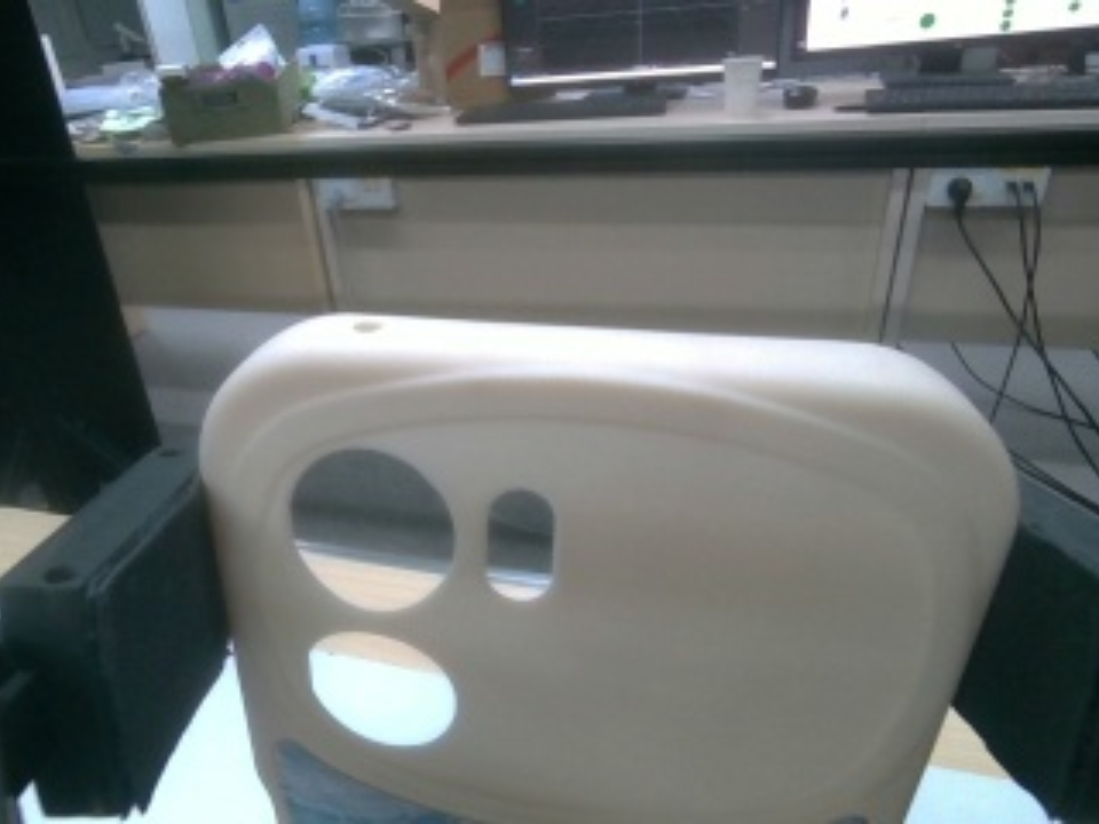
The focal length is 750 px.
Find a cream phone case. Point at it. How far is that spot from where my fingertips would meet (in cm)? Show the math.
Where the fingertips would meet: pixel (546, 455), depth: about 11.2 cm
Cream phone case: pixel (609, 581), depth: about 7.7 cm
Forward = object depth - fingertip depth = 7.7 - 11.2 = -3.5 cm
Right of the fingertips: about 0.4 cm
Down from the fingertips: about 1.1 cm
Distance = sqrt(forward^2 + right^2 + down^2) = sqrt((-3.5)^2 + 0.4^2 + 1.1^2) = 3.7 cm
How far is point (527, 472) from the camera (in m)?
0.075
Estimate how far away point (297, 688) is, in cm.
9.0
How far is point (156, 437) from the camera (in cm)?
147.6
